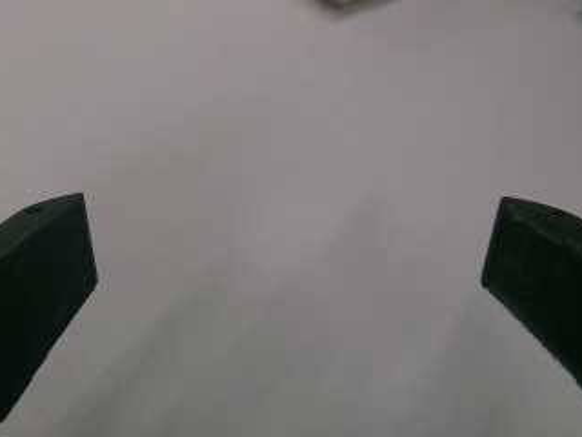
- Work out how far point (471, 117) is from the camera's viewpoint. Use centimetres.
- 18 centimetres.
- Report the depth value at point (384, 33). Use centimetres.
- Maybe 20 centimetres.
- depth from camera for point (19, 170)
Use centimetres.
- About 15 centimetres from the camera.
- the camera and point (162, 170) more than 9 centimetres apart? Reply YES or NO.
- YES
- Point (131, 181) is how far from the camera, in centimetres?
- I'd say 15 centimetres.
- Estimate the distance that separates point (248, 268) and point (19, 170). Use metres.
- Somewhere around 0.10 metres.
